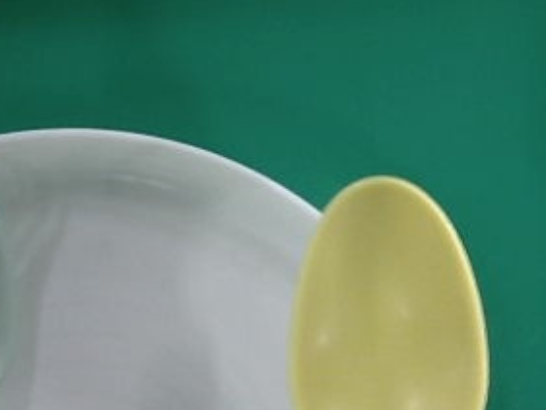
Guess how far the spot at column 315, row 94 is from the lens. Report lengths in cm.
Maybe 22.9 cm.

Guess how far the spot at column 325, row 72 is from the lens. Report lengths in cm.
Maybe 22.9 cm.

Guess how far the spot at column 463, row 393 is from the lens. Report lengths in cm.
Maybe 14.9 cm.

Guess how far the spot at column 354, row 94 is from the lens. Report lengths in cm.
Maybe 22.9 cm.

Guess how far the spot at column 344, row 0 is from the lens. Report lengths in cm.
Maybe 22.8 cm.

Guess how far the spot at column 364, row 286 is from the lens. Report lengths in cm.
Maybe 15.3 cm.

Depth reading at the spot at column 185, row 278? Report lengths in cm.
Close to 22.4 cm.

What distance is there between the spot at column 344, row 0 and the spot at column 185, row 278? Report lengths in cm.
I get 8.1 cm.

